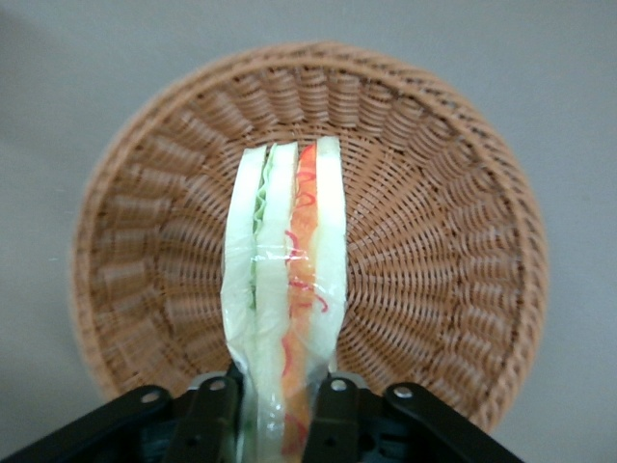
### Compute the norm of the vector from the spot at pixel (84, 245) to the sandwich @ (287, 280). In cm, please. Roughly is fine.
16cm

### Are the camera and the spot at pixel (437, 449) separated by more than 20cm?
No

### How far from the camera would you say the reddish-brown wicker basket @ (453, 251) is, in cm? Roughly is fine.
27cm

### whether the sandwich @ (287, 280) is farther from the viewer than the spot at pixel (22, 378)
No

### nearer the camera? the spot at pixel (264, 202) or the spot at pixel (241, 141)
The spot at pixel (264, 202)

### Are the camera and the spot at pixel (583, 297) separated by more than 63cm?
No

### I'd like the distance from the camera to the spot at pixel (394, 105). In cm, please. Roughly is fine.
23cm

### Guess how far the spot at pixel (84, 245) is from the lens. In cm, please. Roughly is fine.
23cm

